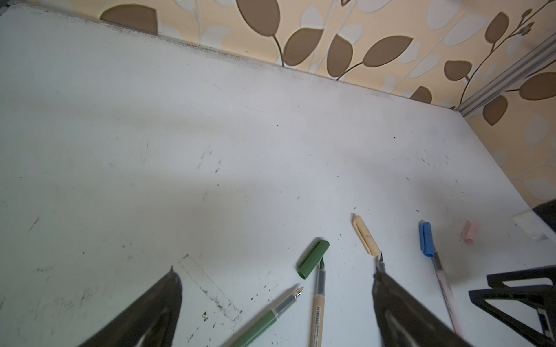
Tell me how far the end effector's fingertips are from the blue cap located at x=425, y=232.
0.357 m, roughly.
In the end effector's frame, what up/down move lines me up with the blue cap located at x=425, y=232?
Go 0.149 m down.
